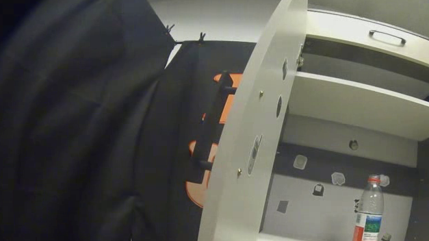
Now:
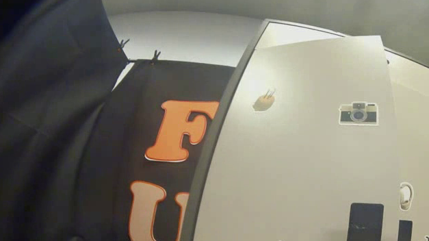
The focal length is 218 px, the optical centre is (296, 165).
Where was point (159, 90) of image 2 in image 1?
[208, 66]
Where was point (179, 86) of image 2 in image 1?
[227, 62]
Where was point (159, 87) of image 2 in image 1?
[208, 64]
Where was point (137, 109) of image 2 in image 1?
[191, 83]
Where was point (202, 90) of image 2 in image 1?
hidden
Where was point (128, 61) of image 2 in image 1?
[176, 43]
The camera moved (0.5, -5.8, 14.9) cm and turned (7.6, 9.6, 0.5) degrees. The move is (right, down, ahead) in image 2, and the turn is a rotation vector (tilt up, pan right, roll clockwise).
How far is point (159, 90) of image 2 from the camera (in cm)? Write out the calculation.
Same point in image 1: (208, 66)
Lens distortion: too large to triangulate
Depth ≈ 77.4 cm
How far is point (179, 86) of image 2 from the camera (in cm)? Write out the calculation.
Same point in image 1: (227, 62)
Lens distortion: too large to triangulate
Depth ≈ 79.5 cm
